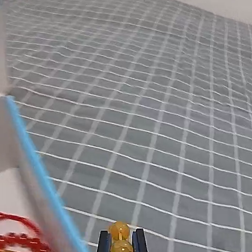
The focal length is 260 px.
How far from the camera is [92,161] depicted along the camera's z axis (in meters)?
0.37

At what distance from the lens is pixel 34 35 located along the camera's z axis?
0.72 metres

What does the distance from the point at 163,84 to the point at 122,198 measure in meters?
0.34

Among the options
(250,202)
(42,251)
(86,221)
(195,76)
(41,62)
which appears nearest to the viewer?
(42,251)

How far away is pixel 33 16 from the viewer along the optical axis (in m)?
0.85

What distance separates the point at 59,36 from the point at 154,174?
0.54m

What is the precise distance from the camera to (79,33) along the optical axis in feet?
2.51

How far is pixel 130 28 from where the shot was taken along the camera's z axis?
83.9 cm

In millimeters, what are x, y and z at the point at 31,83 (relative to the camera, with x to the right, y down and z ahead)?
(-195, -95, 522)

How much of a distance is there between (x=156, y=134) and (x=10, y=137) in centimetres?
23.9

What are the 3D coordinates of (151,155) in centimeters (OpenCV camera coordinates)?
(3.9, 4.5, 40.2)

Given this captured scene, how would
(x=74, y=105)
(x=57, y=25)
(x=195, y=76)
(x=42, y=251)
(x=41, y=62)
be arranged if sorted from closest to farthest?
(x=42, y=251)
(x=74, y=105)
(x=41, y=62)
(x=195, y=76)
(x=57, y=25)

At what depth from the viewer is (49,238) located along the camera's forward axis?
260mm

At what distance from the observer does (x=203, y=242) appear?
0.968 feet

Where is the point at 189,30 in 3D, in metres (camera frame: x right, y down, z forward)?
(0.221, -0.345, 0.872)

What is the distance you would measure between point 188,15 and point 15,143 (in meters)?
0.89

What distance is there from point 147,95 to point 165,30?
0.41 metres

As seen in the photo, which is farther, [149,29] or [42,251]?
[149,29]

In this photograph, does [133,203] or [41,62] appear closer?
[133,203]

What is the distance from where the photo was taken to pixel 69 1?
932mm

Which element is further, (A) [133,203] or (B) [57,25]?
(B) [57,25]

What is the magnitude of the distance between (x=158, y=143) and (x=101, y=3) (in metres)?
0.73

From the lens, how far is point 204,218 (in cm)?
32.5
